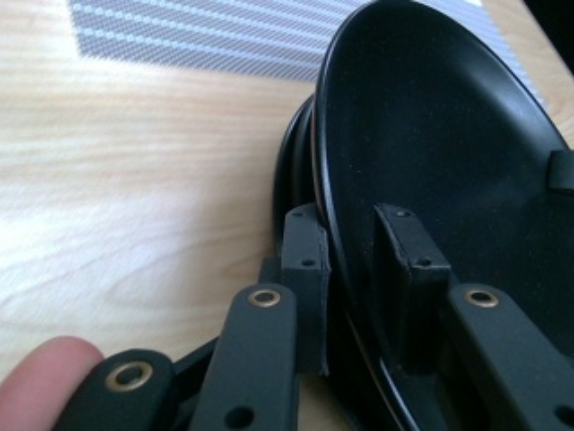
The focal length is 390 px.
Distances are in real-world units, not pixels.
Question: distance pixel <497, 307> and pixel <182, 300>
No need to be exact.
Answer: 102mm

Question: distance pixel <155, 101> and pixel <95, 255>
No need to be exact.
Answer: 70mm

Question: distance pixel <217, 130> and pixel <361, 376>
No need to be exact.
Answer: 124mm

